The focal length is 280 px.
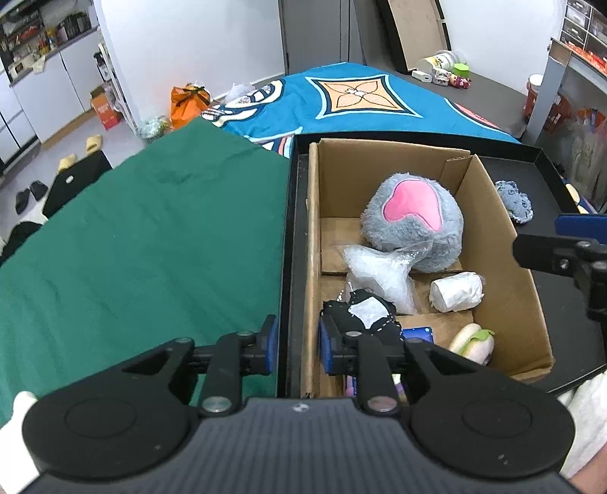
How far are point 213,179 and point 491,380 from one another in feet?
1.228

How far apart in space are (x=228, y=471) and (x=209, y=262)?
26.6 cm

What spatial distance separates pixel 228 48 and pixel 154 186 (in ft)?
4.104

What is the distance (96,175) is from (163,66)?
2.146 ft

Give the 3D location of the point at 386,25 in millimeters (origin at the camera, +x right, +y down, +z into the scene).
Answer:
(234, -613, 546)

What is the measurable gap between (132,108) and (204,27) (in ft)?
1.785

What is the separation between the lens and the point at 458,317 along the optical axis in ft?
0.703

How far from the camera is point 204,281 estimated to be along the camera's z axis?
0.907ft

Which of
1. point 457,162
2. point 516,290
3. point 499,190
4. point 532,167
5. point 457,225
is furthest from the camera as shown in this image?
point 532,167

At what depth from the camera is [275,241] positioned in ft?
0.976

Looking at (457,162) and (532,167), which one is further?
(532,167)

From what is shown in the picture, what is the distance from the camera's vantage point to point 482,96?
554mm

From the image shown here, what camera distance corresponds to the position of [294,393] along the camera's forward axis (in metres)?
0.200

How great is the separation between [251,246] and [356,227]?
11.2 centimetres

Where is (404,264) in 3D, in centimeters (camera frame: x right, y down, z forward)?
(8.1, 0.8, 20.5)

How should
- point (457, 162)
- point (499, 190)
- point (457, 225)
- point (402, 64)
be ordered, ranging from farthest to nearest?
point (402, 64), point (499, 190), point (457, 162), point (457, 225)

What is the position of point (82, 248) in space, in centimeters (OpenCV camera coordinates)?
(-30.9, -0.7, 31.5)

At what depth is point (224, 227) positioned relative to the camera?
31.5cm

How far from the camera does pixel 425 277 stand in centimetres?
24.8

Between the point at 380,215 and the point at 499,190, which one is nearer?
the point at 380,215

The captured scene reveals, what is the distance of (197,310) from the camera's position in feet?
0.848

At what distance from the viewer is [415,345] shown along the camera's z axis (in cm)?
8.8
